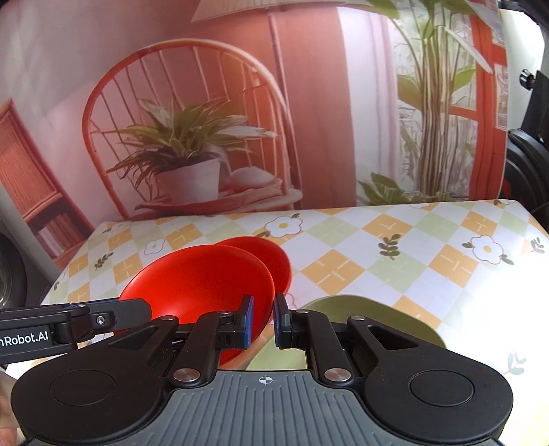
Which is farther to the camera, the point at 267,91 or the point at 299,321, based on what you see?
the point at 267,91

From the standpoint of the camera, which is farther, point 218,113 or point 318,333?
point 218,113

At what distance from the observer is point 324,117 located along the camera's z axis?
0.417 metres

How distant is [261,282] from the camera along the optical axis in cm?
16.5

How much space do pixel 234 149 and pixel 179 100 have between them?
14.3 cm

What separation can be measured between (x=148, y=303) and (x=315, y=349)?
0.136 meters

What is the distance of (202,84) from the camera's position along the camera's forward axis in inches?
14.70

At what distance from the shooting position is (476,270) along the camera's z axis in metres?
0.241

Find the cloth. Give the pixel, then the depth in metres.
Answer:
[429,261], 0.276 metres

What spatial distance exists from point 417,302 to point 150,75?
520mm

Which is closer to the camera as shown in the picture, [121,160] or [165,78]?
[165,78]

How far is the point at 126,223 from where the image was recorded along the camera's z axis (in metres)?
0.543

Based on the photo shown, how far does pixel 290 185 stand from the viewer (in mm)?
523

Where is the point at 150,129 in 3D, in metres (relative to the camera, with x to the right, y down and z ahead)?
(-0.214, -0.211, 0.426)

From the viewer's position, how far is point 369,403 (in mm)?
44

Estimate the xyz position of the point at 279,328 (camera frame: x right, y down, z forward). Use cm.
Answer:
(0.7, 3.7, 10.3)

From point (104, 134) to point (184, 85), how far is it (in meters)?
0.198

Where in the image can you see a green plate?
(371, 316)

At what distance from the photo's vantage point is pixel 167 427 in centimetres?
3.8
